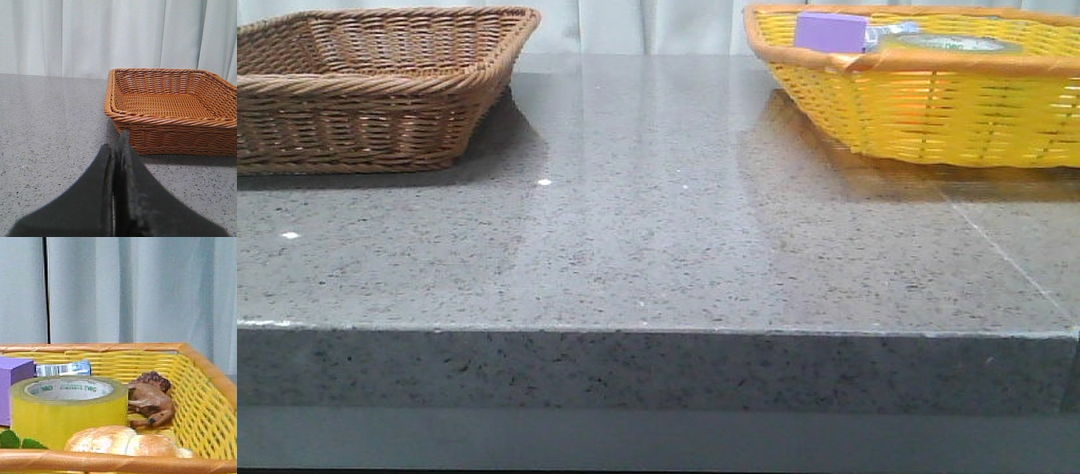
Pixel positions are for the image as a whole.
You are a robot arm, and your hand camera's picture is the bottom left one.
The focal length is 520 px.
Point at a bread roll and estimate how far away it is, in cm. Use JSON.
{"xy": [116, 440], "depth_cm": 32.8}
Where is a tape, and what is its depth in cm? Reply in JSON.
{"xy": [68, 408], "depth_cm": 42.8}
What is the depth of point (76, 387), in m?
0.514
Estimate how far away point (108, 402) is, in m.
0.441
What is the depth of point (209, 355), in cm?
75.5
